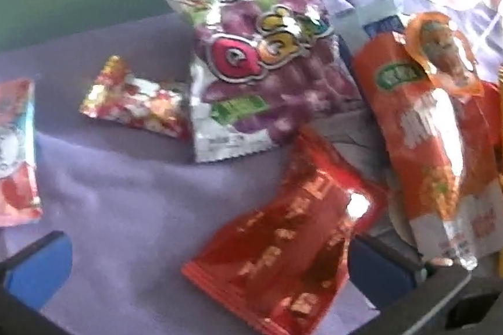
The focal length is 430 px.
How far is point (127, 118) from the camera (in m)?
0.204
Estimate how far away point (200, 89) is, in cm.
20.8
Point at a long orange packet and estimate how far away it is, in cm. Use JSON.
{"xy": [424, 130], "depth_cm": 17.9}
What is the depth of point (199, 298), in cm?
17.0
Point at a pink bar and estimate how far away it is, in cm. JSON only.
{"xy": [2, 154], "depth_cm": 18.5}
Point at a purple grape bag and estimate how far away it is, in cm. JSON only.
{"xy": [249, 66], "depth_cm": 20.8}
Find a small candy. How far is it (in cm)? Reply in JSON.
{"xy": [135, 98], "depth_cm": 20.3}
